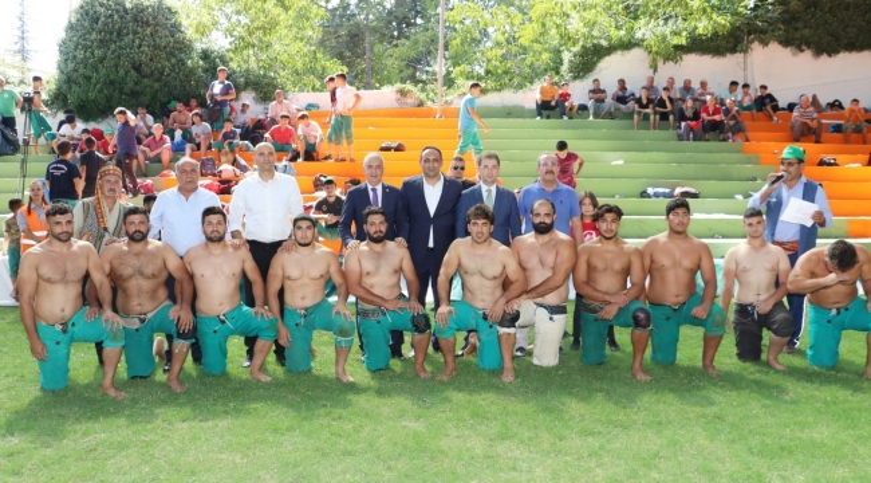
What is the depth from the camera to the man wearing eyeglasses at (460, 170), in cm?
867.2
